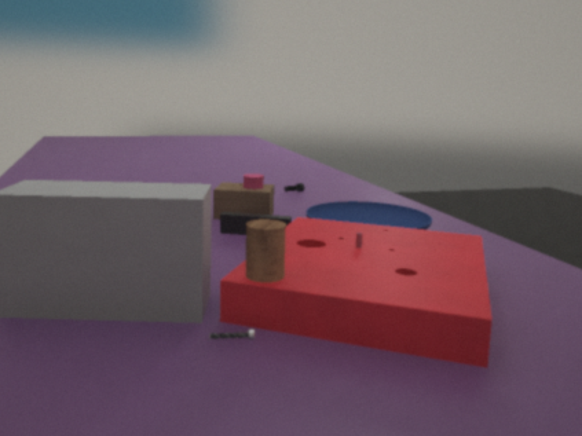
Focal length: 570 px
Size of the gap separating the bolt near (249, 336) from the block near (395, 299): 0.013m
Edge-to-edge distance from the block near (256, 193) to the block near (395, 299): 0.093m
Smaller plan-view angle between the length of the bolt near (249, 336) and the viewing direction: 79 deg
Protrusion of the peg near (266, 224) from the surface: 0.035m
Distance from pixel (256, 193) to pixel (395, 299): 0.304m
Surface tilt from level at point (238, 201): 90 deg
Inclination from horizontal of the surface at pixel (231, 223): 90 deg
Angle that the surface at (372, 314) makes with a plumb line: 0 deg
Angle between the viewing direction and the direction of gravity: 76 deg
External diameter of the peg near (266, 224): 0.026m
